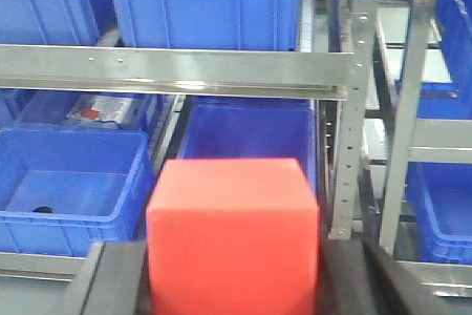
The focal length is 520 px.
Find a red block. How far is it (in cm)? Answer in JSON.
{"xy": [233, 224], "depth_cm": 9.5}
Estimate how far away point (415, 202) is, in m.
1.446
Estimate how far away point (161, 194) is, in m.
0.100
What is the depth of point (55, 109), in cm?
155.0
